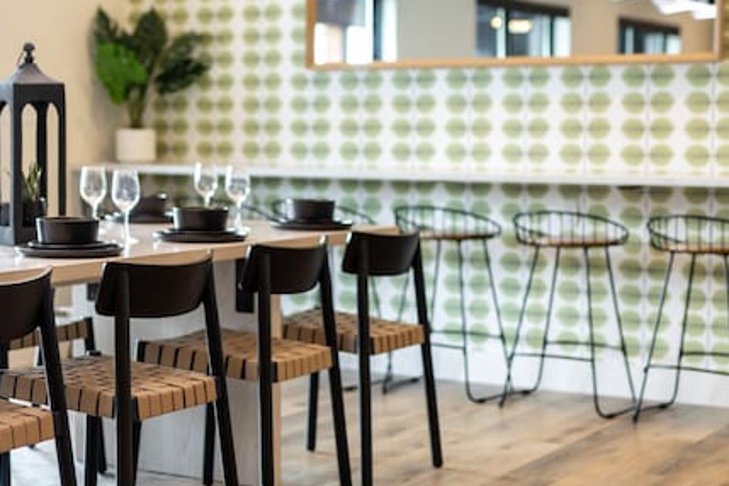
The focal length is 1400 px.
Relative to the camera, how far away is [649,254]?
6107mm

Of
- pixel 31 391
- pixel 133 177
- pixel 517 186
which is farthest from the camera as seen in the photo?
pixel 517 186

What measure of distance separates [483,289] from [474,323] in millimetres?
164

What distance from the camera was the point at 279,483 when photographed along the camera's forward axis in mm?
4403

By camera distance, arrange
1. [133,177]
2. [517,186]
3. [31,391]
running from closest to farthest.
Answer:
[31,391] → [133,177] → [517,186]

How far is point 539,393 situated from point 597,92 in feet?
4.41

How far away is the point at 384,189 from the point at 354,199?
0.56 ft

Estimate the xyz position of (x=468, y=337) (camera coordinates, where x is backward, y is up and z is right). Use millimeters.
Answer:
(-6499, -436, 478)

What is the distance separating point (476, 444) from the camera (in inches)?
200

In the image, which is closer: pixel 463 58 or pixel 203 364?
pixel 203 364

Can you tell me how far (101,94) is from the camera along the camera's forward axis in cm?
716

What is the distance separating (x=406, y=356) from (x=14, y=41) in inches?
93.8

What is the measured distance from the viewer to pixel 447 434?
525cm

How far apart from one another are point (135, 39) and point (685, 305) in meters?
3.00

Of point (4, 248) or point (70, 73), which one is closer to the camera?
point (4, 248)

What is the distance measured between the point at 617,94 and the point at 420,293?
188cm

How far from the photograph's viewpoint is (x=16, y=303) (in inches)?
120

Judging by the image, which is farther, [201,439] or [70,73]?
[70,73]

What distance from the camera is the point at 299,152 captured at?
6.89 m

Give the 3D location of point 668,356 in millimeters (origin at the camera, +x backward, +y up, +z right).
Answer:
(-6086, -485, 1305)

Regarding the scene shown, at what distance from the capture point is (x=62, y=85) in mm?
4127

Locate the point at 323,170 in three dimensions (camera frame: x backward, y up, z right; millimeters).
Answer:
(-6396, 331, -187)

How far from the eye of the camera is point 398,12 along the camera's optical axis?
6.52 metres
